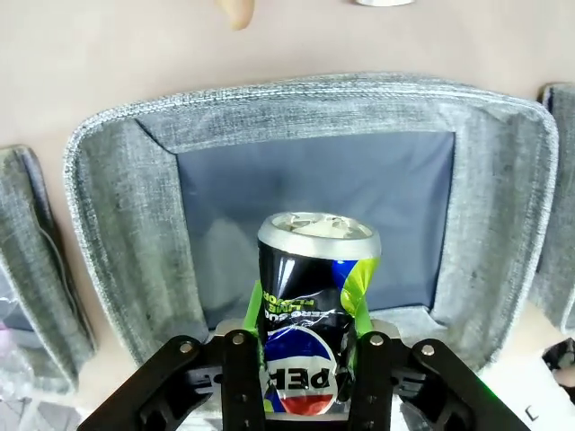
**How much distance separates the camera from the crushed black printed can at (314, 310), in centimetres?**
11.6cm

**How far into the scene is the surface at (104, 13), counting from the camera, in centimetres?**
17.4cm

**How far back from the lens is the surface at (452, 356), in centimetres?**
9.4cm

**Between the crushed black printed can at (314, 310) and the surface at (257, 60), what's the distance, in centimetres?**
16.5cm

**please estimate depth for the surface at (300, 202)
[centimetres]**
23.5cm

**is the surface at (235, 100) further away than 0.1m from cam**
yes

